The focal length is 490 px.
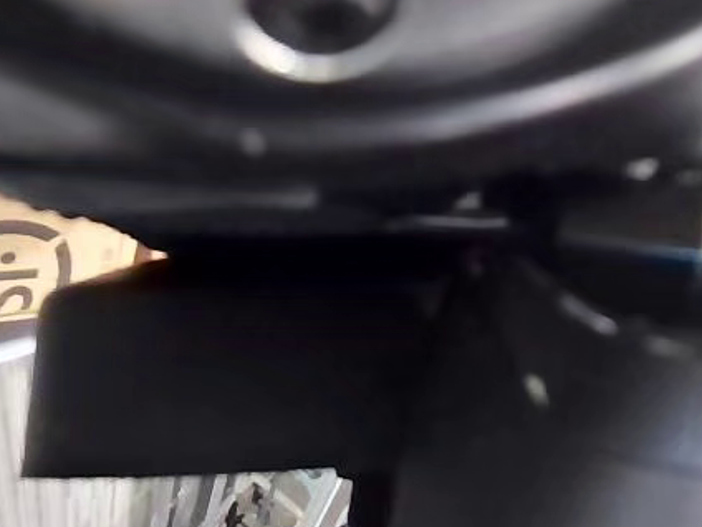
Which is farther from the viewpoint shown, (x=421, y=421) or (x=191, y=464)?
(x=191, y=464)

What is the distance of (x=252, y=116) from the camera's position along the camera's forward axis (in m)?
0.052

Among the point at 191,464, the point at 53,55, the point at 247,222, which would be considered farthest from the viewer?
the point at 191,464

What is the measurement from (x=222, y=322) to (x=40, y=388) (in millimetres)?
39

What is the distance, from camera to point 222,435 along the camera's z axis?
8.8 cm

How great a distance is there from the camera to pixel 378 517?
0.153 metres

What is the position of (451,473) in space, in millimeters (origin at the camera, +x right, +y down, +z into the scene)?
(12, 26, 59)

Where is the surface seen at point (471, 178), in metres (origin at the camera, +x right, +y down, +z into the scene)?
(0.014, -0.009, 0.059)

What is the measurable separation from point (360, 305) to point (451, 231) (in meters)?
0.025

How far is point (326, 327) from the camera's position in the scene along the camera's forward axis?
89mm

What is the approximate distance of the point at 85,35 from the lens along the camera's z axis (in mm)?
47

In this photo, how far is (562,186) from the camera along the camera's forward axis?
60 millimetres

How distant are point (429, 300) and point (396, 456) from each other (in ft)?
0.095

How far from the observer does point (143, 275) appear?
0.094 m

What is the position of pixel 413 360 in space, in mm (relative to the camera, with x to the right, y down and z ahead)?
(11, 18, 88)

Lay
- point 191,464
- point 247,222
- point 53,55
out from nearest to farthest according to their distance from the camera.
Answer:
1. point 53,55
2. point 247,222
3. point 191,464

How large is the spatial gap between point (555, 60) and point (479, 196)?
0.055ft

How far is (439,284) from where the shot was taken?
3.46 inches

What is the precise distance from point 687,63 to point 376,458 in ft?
0.231

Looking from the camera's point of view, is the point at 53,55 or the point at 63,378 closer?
the point at 53,55

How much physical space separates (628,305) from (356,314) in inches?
1.83

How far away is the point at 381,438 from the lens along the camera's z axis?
8.7cm
